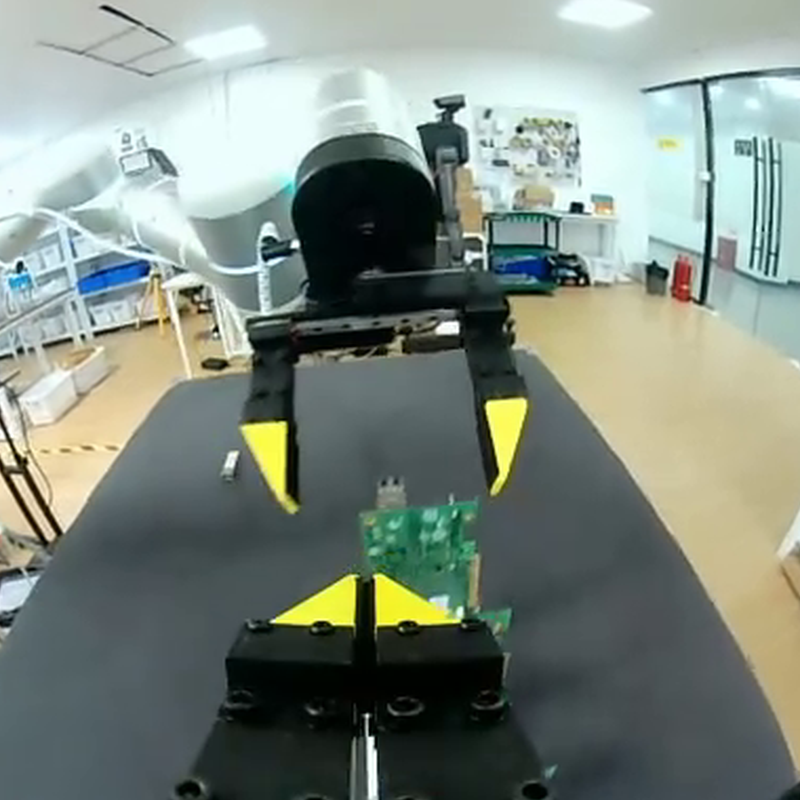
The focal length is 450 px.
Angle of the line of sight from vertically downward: 62 deg
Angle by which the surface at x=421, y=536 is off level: 87 deg
